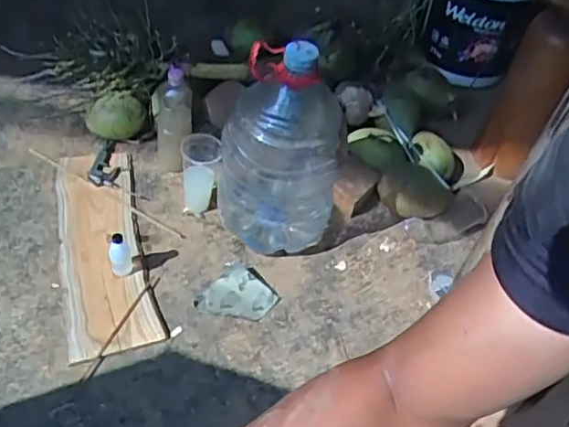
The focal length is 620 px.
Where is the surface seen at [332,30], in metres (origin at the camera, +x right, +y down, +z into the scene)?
(0.122, -0.462, 1.574)

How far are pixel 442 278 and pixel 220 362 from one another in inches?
19.90

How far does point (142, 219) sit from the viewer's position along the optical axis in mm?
1339

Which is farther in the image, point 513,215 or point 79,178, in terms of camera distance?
point 79,178

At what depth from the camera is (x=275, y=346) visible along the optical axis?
1.184 metres

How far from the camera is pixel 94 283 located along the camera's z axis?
1244 mm

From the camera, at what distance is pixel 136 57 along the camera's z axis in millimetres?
1486

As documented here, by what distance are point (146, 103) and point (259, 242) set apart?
48.1 cm

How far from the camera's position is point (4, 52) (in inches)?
51.48

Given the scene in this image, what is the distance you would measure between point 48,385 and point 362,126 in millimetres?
906

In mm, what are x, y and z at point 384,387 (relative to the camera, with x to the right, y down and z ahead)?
(69, 120, 436)

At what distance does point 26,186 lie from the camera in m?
1.364

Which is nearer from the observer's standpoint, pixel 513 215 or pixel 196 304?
pixel 513 215

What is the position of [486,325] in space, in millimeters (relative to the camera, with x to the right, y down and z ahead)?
(114, 64, 360)

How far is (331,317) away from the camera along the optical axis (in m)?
1.235

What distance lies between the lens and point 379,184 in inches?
52.43

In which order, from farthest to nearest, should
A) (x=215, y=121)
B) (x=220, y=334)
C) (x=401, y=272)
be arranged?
(x=215, y=121)
(x=401, y=272)
(x=220, y=334)

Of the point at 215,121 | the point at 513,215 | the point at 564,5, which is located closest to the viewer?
the point at 513,215

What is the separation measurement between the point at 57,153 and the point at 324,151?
2.292ft

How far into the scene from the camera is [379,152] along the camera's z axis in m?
1.421

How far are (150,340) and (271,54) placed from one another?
0.570 metres

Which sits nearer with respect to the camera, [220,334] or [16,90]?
[220,334]

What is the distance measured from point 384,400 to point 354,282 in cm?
86.5
